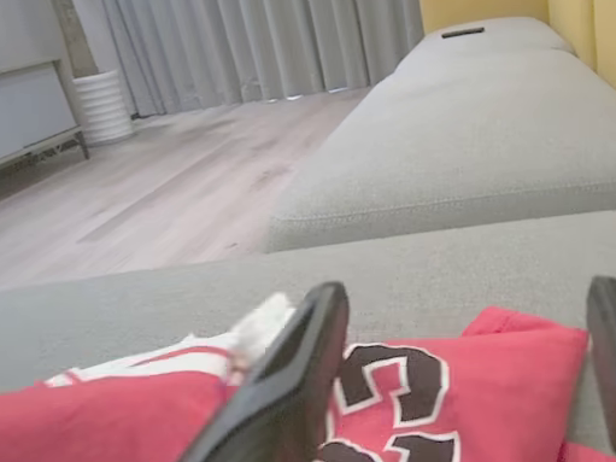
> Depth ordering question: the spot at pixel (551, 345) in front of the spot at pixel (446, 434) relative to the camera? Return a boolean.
false
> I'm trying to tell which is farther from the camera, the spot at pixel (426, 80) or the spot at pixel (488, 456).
spot at pixel (426, 80)
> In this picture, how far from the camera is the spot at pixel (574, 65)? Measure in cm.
119.8
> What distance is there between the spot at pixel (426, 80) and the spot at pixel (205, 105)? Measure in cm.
320.0
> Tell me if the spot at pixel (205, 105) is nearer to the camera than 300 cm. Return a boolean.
false
